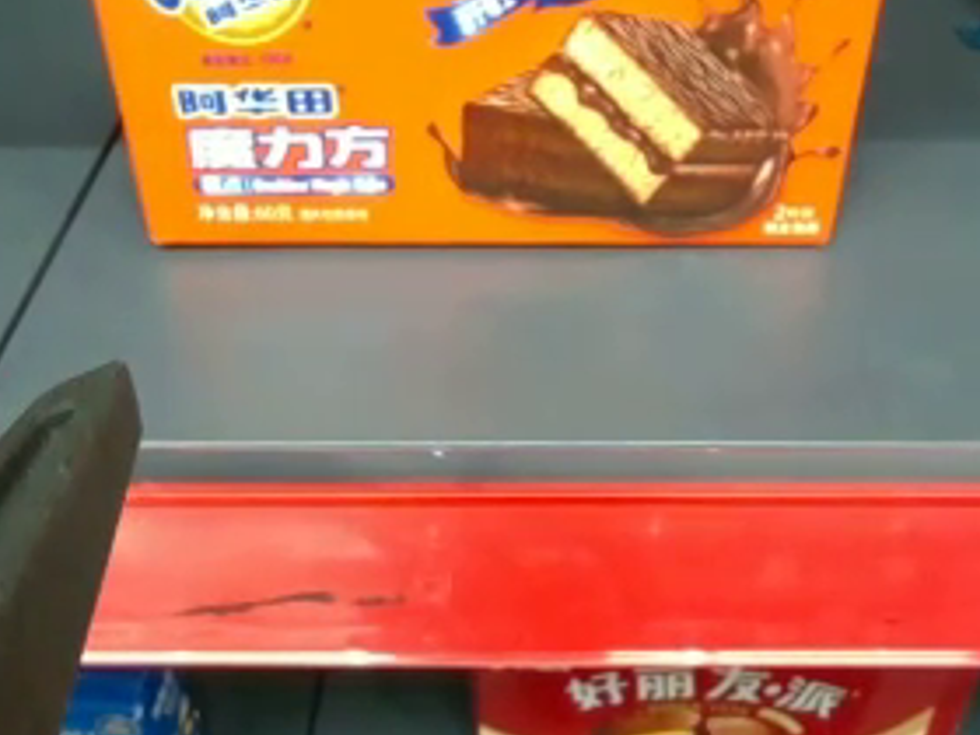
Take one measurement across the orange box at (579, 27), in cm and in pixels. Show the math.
Actual size: about 18.4 cm
Endpoints: (103, 27), (873, 27)
Size in the image = 873 - 103 = 770 px
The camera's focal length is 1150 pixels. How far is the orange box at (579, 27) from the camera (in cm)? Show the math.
Distance = focal length * actual size / size in the image = 1150 * 18.4 / 770 = 27.5 cm
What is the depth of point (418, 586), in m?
0.247
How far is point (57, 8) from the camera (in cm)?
42.0
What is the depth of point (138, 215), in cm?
31.4
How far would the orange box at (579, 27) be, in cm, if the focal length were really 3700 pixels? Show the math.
Distance = focal length * actual size / size in the image = 3700 * 18.4 / 770 = 88.4 cm
